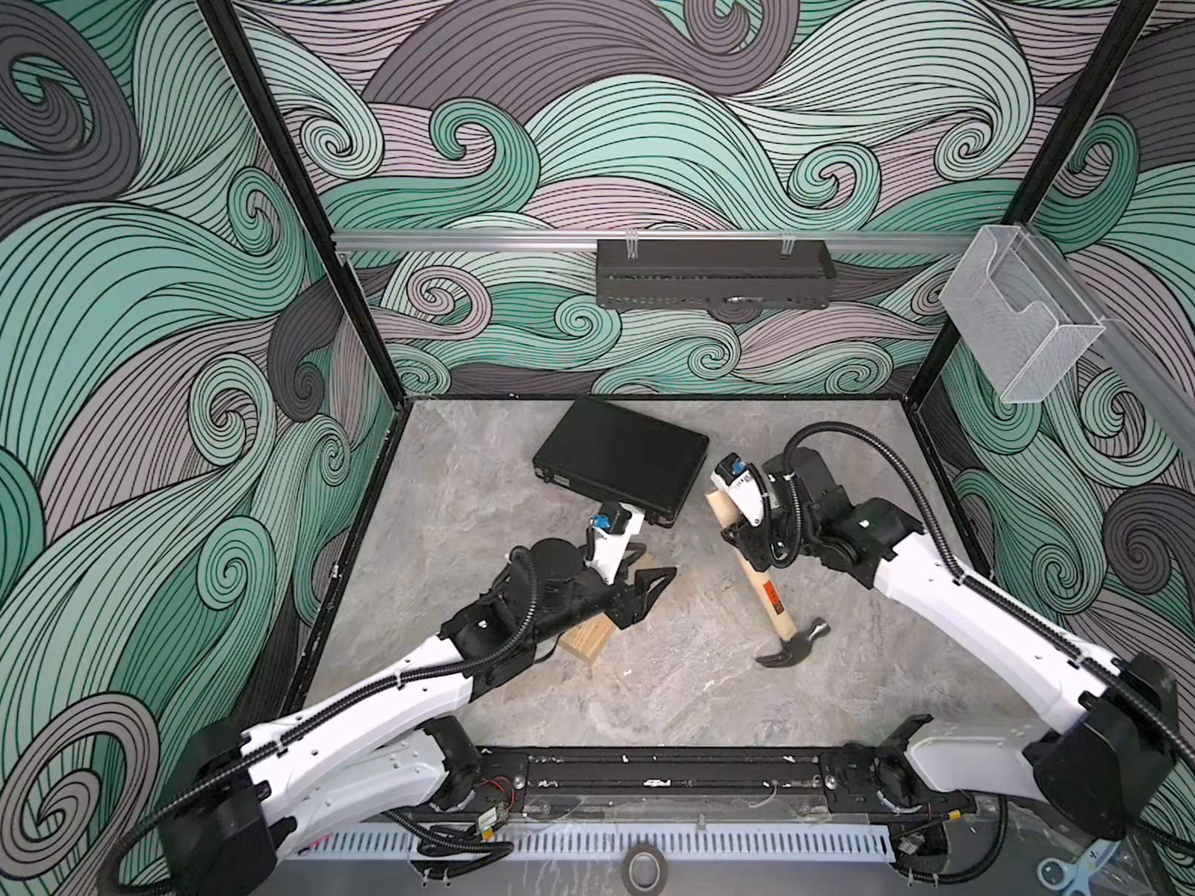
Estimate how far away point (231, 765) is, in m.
0.406
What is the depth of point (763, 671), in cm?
84.8
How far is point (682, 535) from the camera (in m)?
1.018
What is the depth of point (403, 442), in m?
1.155
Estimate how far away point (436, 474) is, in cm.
110.2
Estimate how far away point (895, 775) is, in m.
0.648
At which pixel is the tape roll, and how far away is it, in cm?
(644, 862), 68.8 cm
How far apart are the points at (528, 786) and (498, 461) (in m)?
0.586
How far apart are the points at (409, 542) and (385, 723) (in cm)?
57.0
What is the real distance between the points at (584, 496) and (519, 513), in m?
0.129
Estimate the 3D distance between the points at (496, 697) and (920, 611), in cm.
61.8
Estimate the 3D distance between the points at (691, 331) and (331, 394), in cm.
71.0
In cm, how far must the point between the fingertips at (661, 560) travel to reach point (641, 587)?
8.8
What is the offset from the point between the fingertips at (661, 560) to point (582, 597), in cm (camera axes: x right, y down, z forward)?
-9.6, 2.1, -10.1
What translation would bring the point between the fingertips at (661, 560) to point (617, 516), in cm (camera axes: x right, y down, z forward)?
-5.6, -7.4, -10.9
